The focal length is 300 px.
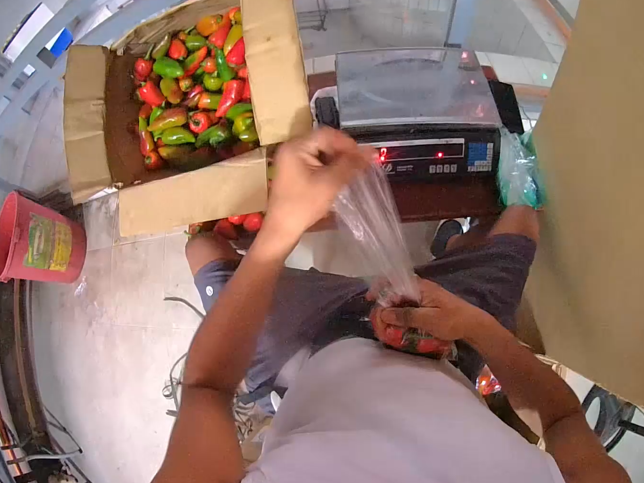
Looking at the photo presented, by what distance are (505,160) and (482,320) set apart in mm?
408

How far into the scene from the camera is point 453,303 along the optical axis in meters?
0.33

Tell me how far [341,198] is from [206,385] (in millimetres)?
264

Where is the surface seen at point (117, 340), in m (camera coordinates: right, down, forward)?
(-1.050, 0.498, 1.173)

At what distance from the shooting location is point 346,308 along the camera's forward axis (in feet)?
1.64

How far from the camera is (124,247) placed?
4.197 feet

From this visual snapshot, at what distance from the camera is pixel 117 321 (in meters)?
1.20

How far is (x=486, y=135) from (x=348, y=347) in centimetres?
50.5

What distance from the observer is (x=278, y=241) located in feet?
0.94

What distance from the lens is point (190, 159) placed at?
0.53 meters

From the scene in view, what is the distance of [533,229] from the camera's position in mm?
459

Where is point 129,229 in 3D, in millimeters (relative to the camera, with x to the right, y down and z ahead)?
(-345, -21, 445)

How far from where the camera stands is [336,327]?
0.48 metres

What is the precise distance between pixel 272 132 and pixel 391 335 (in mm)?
310

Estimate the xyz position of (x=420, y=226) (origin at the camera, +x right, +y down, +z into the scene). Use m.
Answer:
(0.336, -0.052, 0.970)

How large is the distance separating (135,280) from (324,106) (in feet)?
3.87

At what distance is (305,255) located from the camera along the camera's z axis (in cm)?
110.8

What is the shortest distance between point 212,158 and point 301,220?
35.7cm
